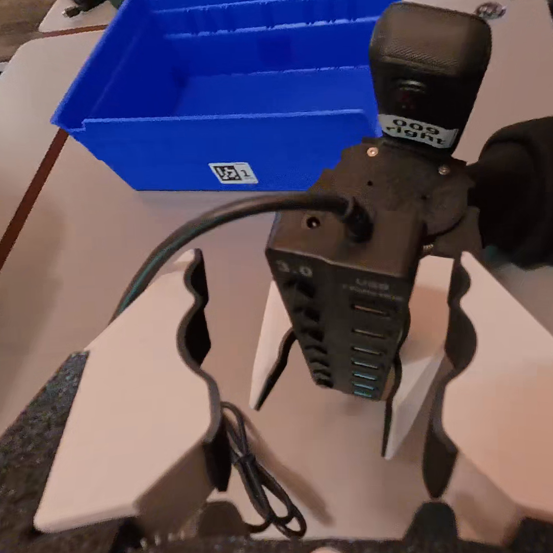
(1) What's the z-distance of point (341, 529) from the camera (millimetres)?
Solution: 260 mm, roughly.
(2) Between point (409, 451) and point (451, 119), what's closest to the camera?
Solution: Point (451, 119) sits closer.
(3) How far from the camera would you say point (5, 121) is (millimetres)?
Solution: It's 623 mm away.
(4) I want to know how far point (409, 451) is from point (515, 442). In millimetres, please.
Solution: Somewhere around 233 mm.
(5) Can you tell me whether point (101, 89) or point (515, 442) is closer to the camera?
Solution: point (515, 442)
